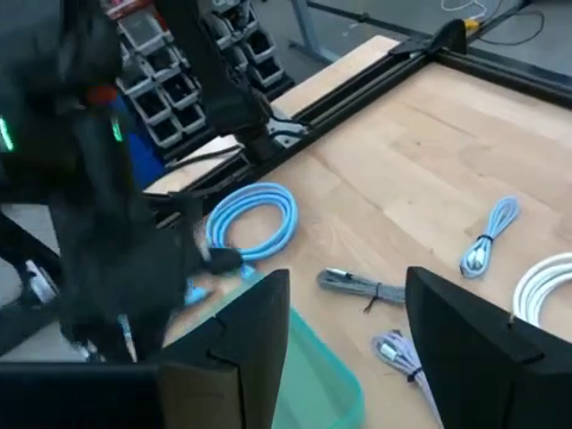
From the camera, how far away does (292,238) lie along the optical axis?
54.5 cm

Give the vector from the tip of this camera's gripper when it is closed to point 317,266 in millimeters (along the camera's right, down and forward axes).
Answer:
(25, 48, 391)

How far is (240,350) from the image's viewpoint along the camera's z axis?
2.41 inches

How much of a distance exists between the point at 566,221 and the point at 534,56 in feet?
6.717

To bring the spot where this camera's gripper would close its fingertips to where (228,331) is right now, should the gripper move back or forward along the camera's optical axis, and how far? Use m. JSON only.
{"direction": "back", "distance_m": 0.041}

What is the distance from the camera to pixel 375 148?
1.986 feet

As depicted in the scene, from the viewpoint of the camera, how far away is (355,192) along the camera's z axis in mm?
560

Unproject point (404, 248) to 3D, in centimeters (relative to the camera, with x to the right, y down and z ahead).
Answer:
(14.7, 4.2, 46.9)

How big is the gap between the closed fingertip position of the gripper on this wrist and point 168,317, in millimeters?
192

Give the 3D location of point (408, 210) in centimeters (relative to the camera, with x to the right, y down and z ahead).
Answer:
(16.3, -0.6, 50.5)

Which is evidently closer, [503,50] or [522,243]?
[522,243]

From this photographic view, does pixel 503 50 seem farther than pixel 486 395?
Yes

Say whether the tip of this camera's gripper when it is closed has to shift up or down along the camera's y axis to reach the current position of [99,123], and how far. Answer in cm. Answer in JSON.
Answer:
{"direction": "up", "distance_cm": 7.5}

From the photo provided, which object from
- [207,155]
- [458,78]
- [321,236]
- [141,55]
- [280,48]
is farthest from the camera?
[280,48]

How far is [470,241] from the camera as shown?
0.443m

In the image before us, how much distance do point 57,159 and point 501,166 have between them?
49.9cm

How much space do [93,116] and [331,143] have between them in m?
0.460

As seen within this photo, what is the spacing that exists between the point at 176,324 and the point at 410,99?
20.37 inches

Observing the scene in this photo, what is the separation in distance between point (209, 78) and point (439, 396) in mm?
521

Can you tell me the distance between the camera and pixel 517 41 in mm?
2112

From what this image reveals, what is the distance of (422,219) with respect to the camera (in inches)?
19.18

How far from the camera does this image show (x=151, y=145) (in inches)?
90.23

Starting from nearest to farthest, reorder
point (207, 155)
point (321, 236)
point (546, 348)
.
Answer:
point (546, 348), point (321, 236), point (207, 155)

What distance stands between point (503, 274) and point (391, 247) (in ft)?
0.426

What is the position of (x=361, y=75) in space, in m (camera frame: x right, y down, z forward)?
(0.144, -0.264, 0.724)

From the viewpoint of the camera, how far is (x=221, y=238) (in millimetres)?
575

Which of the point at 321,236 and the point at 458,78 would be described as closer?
the point at 321,236
